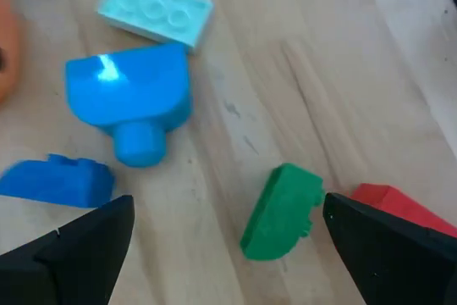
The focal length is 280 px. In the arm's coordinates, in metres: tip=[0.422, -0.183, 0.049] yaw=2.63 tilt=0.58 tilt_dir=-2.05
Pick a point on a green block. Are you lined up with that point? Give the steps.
Green block: pixel (293, 193)
Spot straight below the gripper: (222, 208)
Error right in the image ≈ 0.031 m
Error up in the image ≈ 0.006 m
Image right, in the arm's axes = (cos(yaw), sin(yaw)) = (cos(2.63), sin(2.63)) = (-0.872, 0.490)
Image up, in the arm's axes = (-sin(yaw), cos(yaw)) = (-0.490, -0.872)
Move = error right * image right + error up * image up = 0.031 * (-0.872, 0.490) + 0.006 * (-0.490, -0.872) = (-0.030, 0.010) m
Target = tip + move = (0.422, -0.183) + (-0.030, 0.010) = (0.392, -0.173) m
Length of the move = sqrt((-0.030)^2 + 0.010^2) = 0.032 m
Lined up (within 0.02 m)? 0.032 >= 0.02, so no
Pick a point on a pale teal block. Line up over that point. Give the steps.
Pale teal block: pixel (167, 20)
Spot straight below the gripper: (222, 208)
Error right in the image ≈ -0.032 m
Error up in the image ≈ 0.110 m
Image right, in the arm's axes = (cos(yaw), sin(yaw)) = (cos(2.63), sin(2.63)) = (-0.872, 0.490)
Image up, in the arm's axes = (-sin(yaw), cos(yaw)) = (-0.490, -0.872)
Move = error right * image right + error up * image up = -0.032 * (-0.872, 0.490) + 0.110 * (-0.490, -0.872) = (-0.026, -0.112) m
Target = tip + move = (0.422, -0.183) + (-0.026, -0.112) = (0.396, -0.295) m
Length of the move = sqrt((-0.026)^2 + (-0.112)^2) = 0.115 m
Already lined up (within 0.02 m)? 0.115 >= 0.02, so no
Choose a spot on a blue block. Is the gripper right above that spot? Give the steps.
Blue block: pixel (61, 180)
Spot straight below the gripper: (222, 208)
Error right in the image ≈ -0.077 m
Error up in the image ≈ 0.012 m
Image right, in the arm's axes = (cos(yaw), sin(yaw)) = (cos(2.63), sin(2.63)) = (-0.872, 0.490)
Image up, in the arm's axes = (-sin(yaw), cos(yaw)) = (-0.490, -0.872)
Move = error right * image right + error up * image up = -0.077 * (-0.872, 0.490) + 0.012 * (-0.490, -0.872) = (0.061, -0.048) m
Target = tip + move = (0.422, -0.183) + (0.061, -0.048) = (0.483, -0.231) m
Length of the move = sqrt(0.061^2 + (-0.048)^2) = 0.078 m
Lined up (within 0.02 m)? 0.078 >= 0.02, so no
